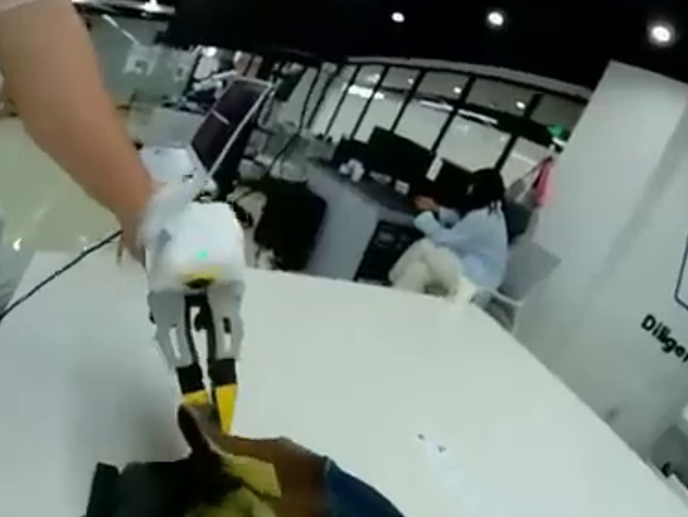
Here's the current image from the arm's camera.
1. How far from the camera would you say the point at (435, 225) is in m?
Approx. 2.23m
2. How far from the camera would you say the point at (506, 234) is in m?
Approx. 2.18m
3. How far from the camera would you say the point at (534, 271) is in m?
Approx. 2.08m
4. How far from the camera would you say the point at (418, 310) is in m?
Approx. 0.93m
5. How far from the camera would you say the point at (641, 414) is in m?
Approx. 1.77m
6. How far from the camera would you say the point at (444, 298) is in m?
Approx. 1.08m
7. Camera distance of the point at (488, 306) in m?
Approx. 2.08m
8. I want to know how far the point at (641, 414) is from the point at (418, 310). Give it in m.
Approx. 2.02m
